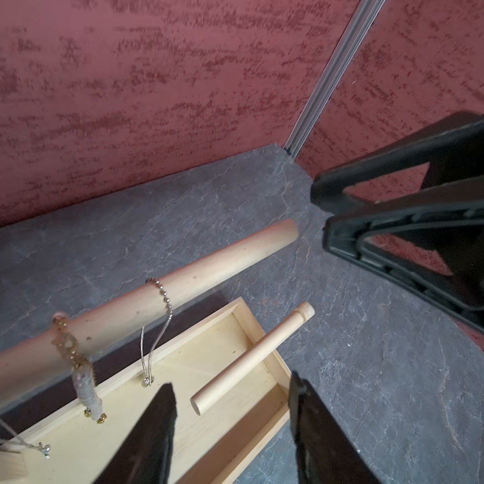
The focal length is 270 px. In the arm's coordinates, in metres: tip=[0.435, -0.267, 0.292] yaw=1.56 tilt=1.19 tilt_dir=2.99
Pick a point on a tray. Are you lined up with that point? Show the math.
Tray: at (211, 343)
Spot straight below the gripper: (153, 454)
Offset right in the image ≈ 0.057 m
Offset up in the image ≈ 0.119 m
Image right, in the arm's axes = (cos(yaw), sin(yaw)) = (cos(1.56), sin(1.56)) = (0.011, 1.000)
Image up, in the arm's axes = (-sin(yaw), cos(yaw)) = (-1.000, 0.011)
Move = offset right * image right + offset up * image up = 0.057 * (0.011, 1.000) + 0.119 * (-1.000, 0.011) = (-0.118, 0.058) m
Goal = tip + move = (0.435, -0.267) + (-0.118, 0.058) = (0.317, -0.209) m
Distance to move = sqrt((-0.118)^2 + 0.058^2) = 0.131 m
Lined up (within 0.02 m)? 0.131 >= 0.02, so no
